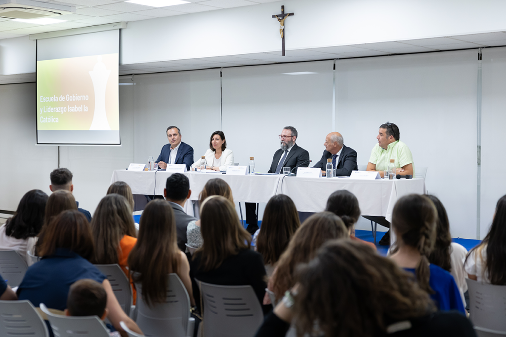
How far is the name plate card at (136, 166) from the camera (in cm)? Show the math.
Edges: (128, 166), (144, 167)
Physical size ≈ 21.0 cm
Size in the image = √((144 - 128)² + (167 - 166)²) = 16 px
Focal length ≈ 480 px
Depth = focal length × physical size / size in the image = 480 × 21.0 / 16 = 630.0 cm
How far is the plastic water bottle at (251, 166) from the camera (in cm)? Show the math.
Edges: (251, 156), (251, 173)
Physical size ≈ 19.7 cm
Size in the image = 173 - 156 = 17 px
Depth = focal length × physical size / size in the image = 480 × 19.7 / 17 = 556.2 cm
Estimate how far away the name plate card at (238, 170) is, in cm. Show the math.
Edges: (226, 171), (248, 171)
Physical size ≈ 25.0 cm
Size in the image = 248 - 226 = 22 px
Depth = focal length × physical size / size in the image = 480 × 25.0 / 22 = 545.5 cm
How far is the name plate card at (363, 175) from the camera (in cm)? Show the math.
Edges: (350, 175), (380, 176)
Physical size ≈ 29.7 cm
Size in the image = √((380 - 350)² + (176 - 175)²) = 30 px
Depth = focal length × physical size / size in the image = 480 × 29.7 / 30 = 475.2 cm
